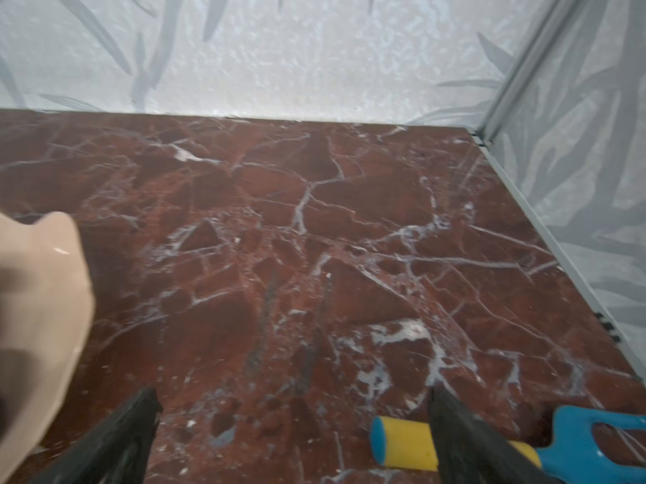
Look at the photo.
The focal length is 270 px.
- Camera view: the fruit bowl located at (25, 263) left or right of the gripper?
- left
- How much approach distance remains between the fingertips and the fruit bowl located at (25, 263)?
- approx. 13.7 cm
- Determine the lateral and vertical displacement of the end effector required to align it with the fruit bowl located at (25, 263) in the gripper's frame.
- left 21.8 cm, down 2.9 cm
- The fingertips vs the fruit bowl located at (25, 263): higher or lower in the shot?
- lower
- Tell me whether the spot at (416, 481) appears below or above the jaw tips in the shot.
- below
